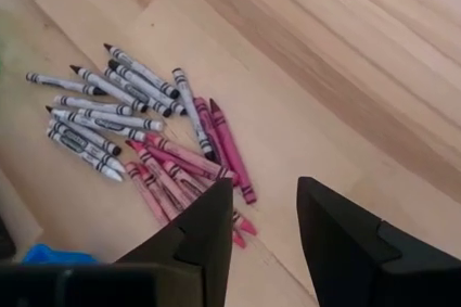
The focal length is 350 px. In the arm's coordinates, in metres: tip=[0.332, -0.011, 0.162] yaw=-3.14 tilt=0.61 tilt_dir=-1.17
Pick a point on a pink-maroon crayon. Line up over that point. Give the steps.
Pink-maroon crayon: pixel (231, 152)
Going straight down, the gripper lands at: (306, 194)
Gap right in the image ≈ -0.057 m
Gap up in the image ≈ 0.033 m
Image right, in the arm's axes = (cos(yaw), sin(yaw)) = (cos(-3.14), sin(-3.14)) = (-1.000, -0.002)
Image up, in the arm's axes = (-sin(yaw), cos(yaw)) = (0.002, -1.000)
Move = gap right · image right + gap up · image up = -0.057 · (-1.000, -0.002) + 0.033 · (0.002, -1.000) = (0.057, -0.033) m
Target = tip + move = (0.332, -0.011) + (0.057, -0.033) = (0.389, -0.044) m
Length of the move = √(0.057² + (-0.033)²) = 0.066 m
Lined up to begin with (within 0.02 m)? 0.066 ≥ 0.02, so no
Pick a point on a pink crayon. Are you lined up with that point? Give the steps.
Pink crayon: pixel (146, 158)
Going straight down, the gripper lands at: (306, 194)
Gap right in the image ≈ -0.127 m
Gap up in the image ≈ 0.028 m
Image right, in the arm's axes = (cos(yaw), sin(yaw)) = (cos(-3.14), sin(-3.14)) = (-1.000, -0.002)
Image up, in the arm's axes = (-sin(yaw), cos(yaw)) = (0.002, -1.000)
Move = gap right · image right + gap up · image up = -0.127 · (-1.000, -0.002) + 0.028 · (0.002, -1.000) = (0.127, -0.028) m
Target = tip + move = (0.332, -0.011) + (0.127, -0.028) = (0.459, -0.039) m
Length of the move = √(0.127² + (-0.028)²) = 0.130 m
Lined up (within 0.02 m)? 0.130 ≥ 0.02, so no
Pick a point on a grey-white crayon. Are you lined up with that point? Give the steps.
Grey-white crayon: pixel (34, 77)
Going straight down, the gripper lands at: (306, 194)
Gap right in the image ≈ -0.255 m
Gap up in the image ≈ 0.110 m
Image right, in the arm's axes = (cos(yaw), sin(yaw)) = (cos(-3.14), sin(-3.14)) = (-1.000, -0.002)
Image up, in the arm's axes = (-sin(yaw), cos(yaw)) = (0.002, -1.000)
Move = gap right · image right + gap up · image up = -0.255 · (-1.000, -0.002) + 0.110 · (0.002, -1.000) = (0.255, -0.109) m
Target = tip + move = (0.332, -0.011) + (0.255, -0.109) = (0.587, -0.120) m
Length of the move = √(0.255² + (-0.109)²) = 0.277 m
Lined up (within 0.02 m)? 0.277 ≥ 0.02, so no
